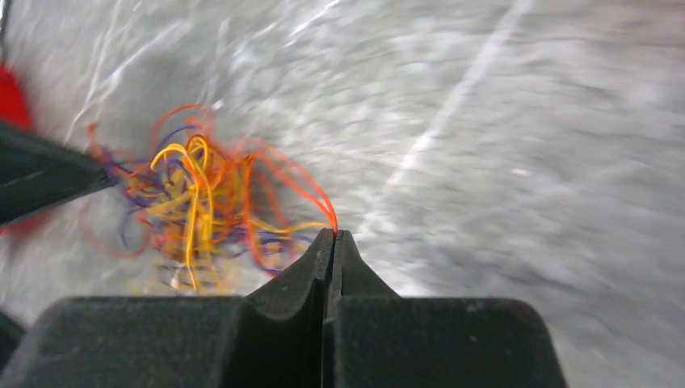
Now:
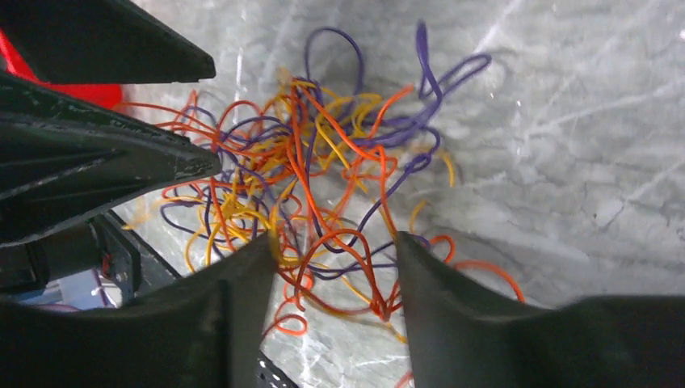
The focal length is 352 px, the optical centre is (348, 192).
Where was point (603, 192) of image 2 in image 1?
[488, 270]
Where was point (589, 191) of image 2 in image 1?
[480, 269]
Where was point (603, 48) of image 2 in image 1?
[477, 176]
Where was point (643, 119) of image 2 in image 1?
[504, 221]
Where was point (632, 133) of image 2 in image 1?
[500, 230]
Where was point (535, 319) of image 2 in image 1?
on the gripper
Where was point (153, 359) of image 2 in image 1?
on the gripper
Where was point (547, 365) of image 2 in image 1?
on the gripper
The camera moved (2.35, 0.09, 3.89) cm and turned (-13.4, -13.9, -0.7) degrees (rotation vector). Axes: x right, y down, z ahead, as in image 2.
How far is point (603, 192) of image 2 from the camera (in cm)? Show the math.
Match in image 1: (488, 270)
Lens distortion: small
Corrected for the turn = (488, 270) rotated by (13.4, 13.9, 0.7) degrees = (594, 193)
Disparity in x = 594 - 603 = -9 px, too small to triangulate
Depth by eye: about 12.0 cm
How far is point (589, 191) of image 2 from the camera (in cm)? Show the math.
Match in image 1: (480, 269)
Lens distortion: small
Corrected for the turn = (480, 269) rotated by (13.4, 13.9, 0.7) degrees = (584, 192)
Disparity in x = 584 - 589 = -5 px, too small to triangulate
Depth by eye: about 12.3 cm
